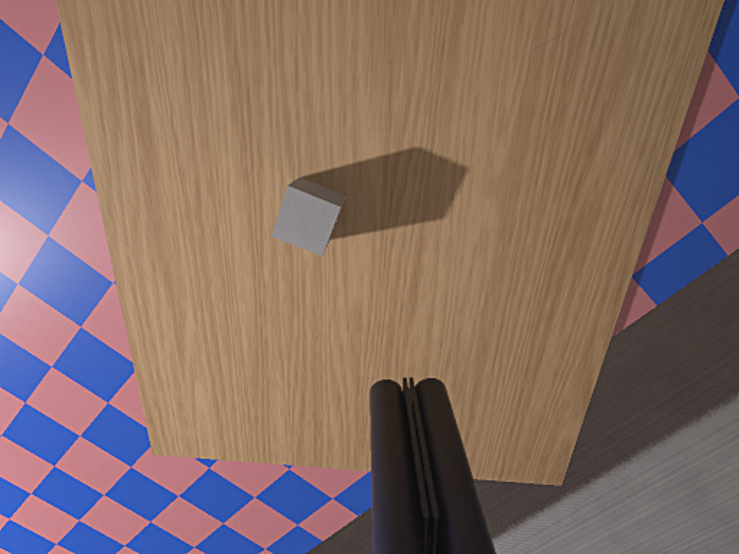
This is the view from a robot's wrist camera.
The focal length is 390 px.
which one is more distant the point at (x=531, y=494) or the point at (x=272, y=199)
=> The point at (x=531, y=494).
What's the camera depth reading for the block at (x=308, y=215)? Round it.
=> Estimated at 17 cm.
Can you tell how far the point at (x=445, y=222) is from the camera? Round it.
=> That's 19 cm.
Tell me how far it is between the point at (x=368, y=62) and the block at (x=308, y=215). Round it.
=> Roughly 7 cm.
